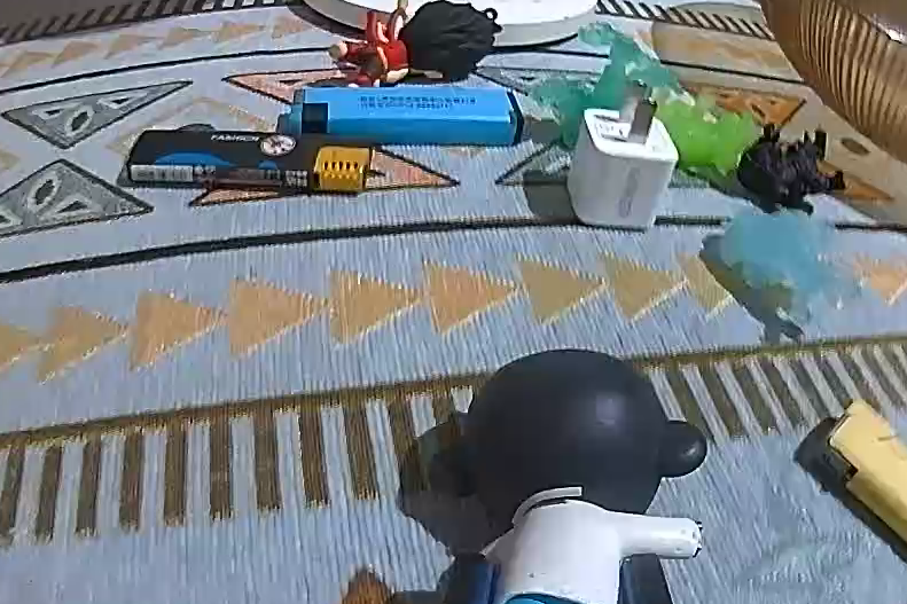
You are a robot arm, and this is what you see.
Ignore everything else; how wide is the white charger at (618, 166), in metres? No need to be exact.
0.03m
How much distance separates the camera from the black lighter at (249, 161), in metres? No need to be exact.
0.19m
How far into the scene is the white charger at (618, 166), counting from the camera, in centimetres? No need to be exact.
20cm
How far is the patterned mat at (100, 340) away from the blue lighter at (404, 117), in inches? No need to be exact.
5in
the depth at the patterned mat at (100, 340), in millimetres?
153mm
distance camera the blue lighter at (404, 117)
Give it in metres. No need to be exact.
0.22m
